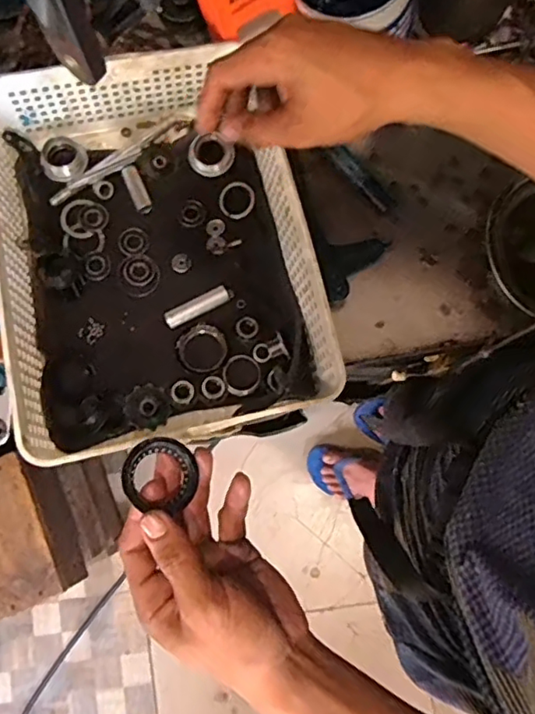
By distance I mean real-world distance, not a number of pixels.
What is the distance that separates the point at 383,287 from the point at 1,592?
0.837 m

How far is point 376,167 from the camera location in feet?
1.824

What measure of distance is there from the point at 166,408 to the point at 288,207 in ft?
0.657

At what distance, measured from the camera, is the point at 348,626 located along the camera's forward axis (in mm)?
1317

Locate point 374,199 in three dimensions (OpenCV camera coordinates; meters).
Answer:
(0.103, -0.152, 0.547)

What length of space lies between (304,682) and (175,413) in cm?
22.4

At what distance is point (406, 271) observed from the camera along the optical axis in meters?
0.549

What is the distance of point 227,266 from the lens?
531 mm

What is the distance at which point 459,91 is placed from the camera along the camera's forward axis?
1.106 feet

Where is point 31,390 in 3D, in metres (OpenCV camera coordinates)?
(-0.186, 0.026, 0.452)

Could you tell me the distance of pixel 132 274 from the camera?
0.518 metres

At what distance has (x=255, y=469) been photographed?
136.5 centimetres

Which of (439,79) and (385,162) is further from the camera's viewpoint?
(385,162)

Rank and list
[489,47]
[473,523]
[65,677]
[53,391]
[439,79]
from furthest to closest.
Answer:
[65,677] → [489,47] → [53,391] → [473,523] → [439,79]

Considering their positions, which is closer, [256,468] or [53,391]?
[53,391]

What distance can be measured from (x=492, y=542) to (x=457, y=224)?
1.026ft

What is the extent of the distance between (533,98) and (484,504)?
0.247 m

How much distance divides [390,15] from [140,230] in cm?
29.2

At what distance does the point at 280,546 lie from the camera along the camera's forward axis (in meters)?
1.361

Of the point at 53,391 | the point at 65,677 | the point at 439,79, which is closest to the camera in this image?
the point at 439,79

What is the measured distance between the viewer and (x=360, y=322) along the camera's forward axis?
54.6 cm

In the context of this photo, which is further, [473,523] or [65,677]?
[65,677]

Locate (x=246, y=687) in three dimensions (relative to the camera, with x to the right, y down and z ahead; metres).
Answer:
(-0.013, 0.193, 0.354)
